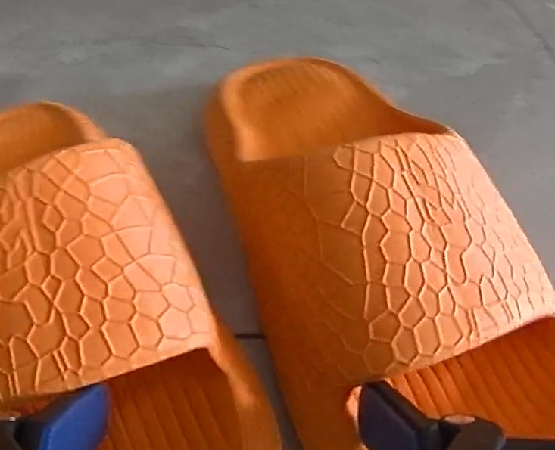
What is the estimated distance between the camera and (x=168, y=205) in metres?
0.25

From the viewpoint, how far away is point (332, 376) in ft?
0.43

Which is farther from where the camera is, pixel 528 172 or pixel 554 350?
pixel 528 172

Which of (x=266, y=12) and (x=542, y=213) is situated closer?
(x=542, y=213)

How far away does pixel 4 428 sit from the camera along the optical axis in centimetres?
7.9

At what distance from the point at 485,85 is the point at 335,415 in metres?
0.26

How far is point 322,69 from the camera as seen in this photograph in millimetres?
244

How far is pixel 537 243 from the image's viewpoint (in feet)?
0.78

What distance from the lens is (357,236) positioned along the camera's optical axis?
137mm

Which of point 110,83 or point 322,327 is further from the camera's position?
point 110,83

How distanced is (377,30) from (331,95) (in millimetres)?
156

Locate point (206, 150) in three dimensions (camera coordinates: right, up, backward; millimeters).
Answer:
(-34, 36, -270)

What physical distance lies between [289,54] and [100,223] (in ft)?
0.76

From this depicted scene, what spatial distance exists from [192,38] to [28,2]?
0.554ft

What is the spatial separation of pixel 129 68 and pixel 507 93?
22.9 cm

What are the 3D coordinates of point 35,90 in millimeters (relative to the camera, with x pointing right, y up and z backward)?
(-144, 83, -312)

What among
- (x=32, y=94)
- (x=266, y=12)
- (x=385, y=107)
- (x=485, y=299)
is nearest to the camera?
(x=485, y=299)

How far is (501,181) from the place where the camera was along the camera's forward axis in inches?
10.34

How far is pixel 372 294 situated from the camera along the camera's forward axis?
0.424 feet

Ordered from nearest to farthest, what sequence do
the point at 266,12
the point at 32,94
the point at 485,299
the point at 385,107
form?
the point at 485,299, the point at 385,107, the point at 32,94, the point at 266,12

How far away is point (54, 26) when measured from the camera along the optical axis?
370mm

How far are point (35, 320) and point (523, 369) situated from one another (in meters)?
0.13

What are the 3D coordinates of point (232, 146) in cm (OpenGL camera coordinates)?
(-1.8, 3.1, -22.2)
